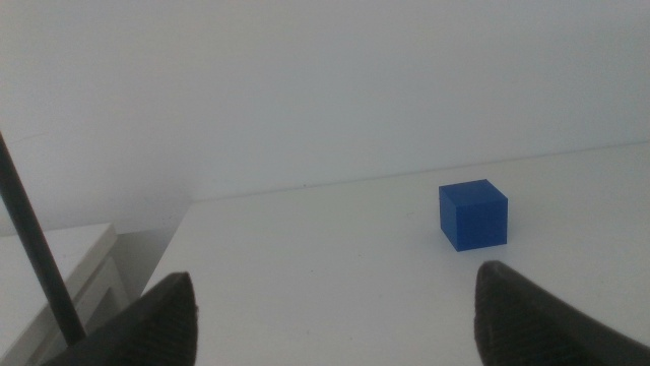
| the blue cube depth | 17 inches |
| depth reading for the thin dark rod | 15 inches |
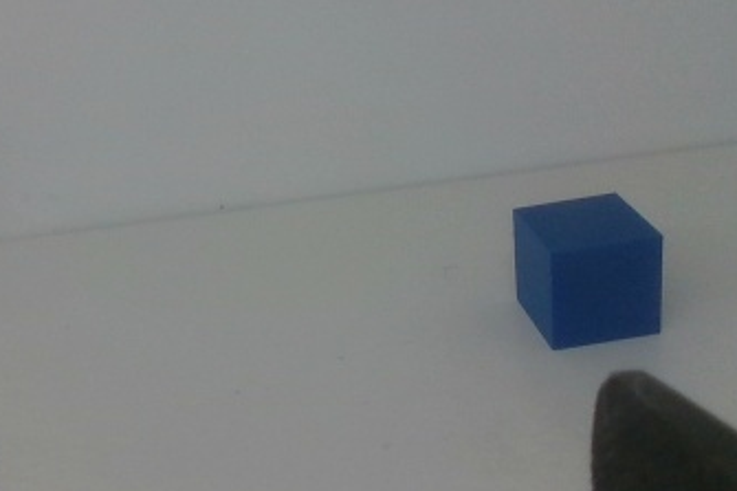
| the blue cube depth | 17 inches |
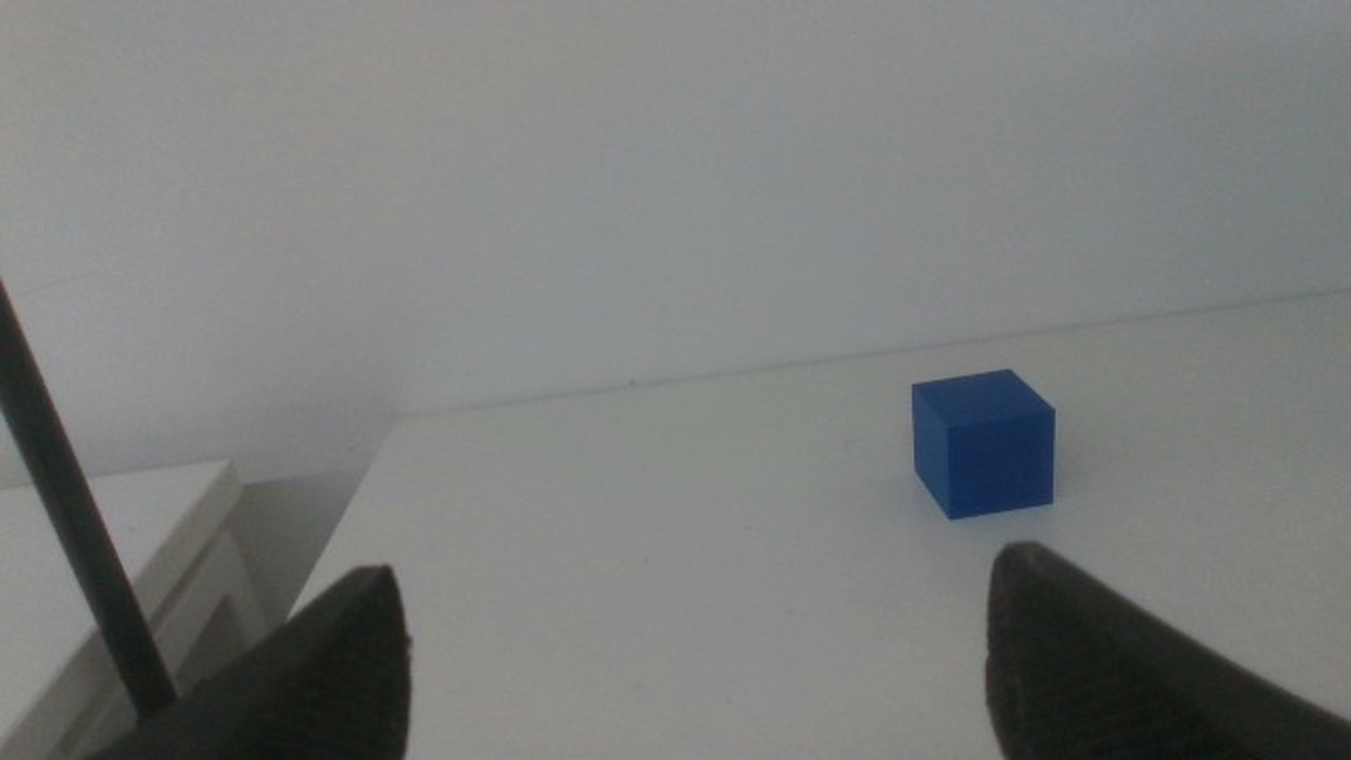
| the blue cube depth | 17 inches |
